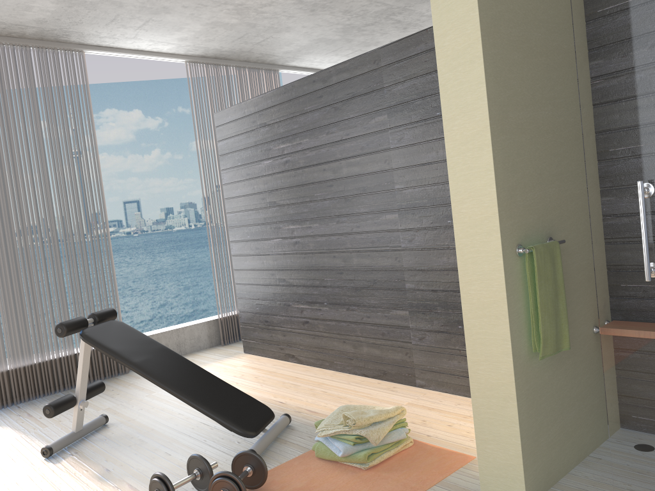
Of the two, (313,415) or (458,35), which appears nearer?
(458,35)

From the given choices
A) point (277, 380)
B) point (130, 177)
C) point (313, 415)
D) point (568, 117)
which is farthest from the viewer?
point (130, 177)

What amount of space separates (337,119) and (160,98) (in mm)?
31417

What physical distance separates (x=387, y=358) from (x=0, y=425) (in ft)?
8.69

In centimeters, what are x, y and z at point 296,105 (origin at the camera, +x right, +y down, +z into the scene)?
(-23, -102, 413)

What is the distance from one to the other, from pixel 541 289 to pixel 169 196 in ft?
107

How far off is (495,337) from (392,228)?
1.56 meters

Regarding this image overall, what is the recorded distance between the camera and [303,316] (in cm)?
439

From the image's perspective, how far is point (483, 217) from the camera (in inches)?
82.2

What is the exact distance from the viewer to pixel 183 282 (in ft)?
110

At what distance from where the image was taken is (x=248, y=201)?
187 inches

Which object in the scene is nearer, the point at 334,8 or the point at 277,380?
the point at 277,380

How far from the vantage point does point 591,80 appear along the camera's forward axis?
69.7 inches

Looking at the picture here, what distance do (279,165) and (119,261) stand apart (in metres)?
30.5

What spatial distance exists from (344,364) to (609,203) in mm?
2642

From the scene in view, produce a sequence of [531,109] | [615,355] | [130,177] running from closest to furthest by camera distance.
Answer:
[615,355] → [531,109] → [130,177]

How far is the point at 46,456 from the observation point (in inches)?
124

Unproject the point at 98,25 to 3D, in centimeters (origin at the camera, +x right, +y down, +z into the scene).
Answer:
(-173, -166, 428)

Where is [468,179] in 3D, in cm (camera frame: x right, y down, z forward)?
(53, -25, 211)

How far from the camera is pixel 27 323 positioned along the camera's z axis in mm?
4342

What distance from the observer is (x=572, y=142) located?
2451 mm

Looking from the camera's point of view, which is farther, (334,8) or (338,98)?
(334,8)

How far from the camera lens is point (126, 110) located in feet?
106
